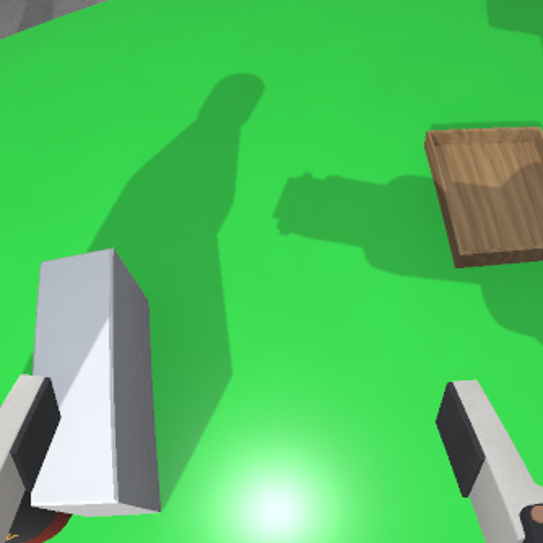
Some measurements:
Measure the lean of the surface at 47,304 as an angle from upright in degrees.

90

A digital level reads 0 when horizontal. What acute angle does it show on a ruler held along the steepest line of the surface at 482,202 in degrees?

0

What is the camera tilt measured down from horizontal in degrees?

60

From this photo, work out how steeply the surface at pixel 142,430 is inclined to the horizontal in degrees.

90

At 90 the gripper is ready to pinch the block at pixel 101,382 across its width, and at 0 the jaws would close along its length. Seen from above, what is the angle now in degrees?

82

